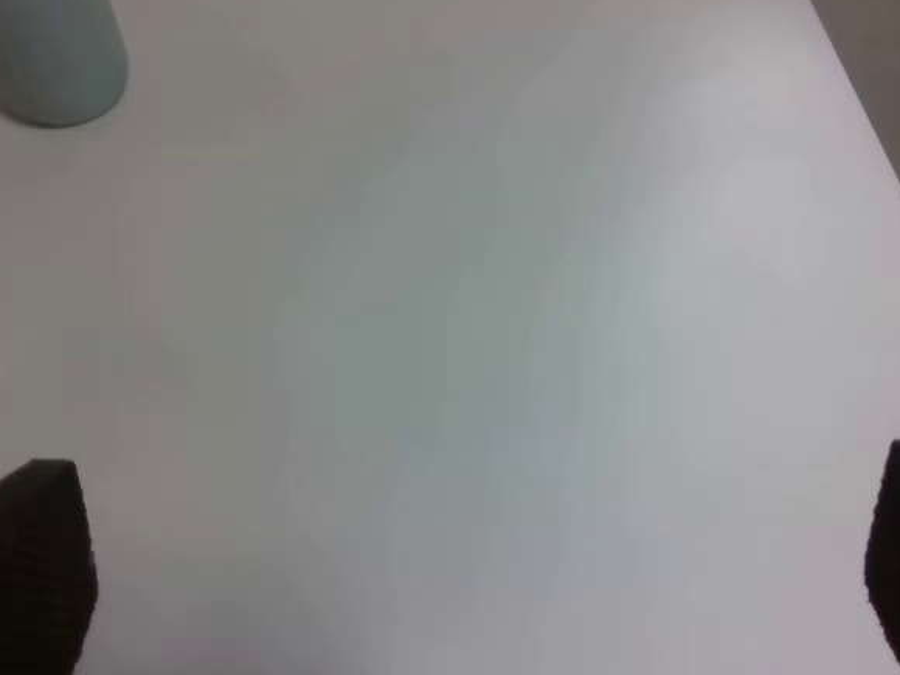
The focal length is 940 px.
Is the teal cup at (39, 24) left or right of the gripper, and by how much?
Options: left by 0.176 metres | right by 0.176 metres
left by 0.176 metres
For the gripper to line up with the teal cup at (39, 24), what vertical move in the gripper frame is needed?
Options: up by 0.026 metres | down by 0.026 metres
up by 0.026 metres
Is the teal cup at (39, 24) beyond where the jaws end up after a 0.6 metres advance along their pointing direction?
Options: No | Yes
No
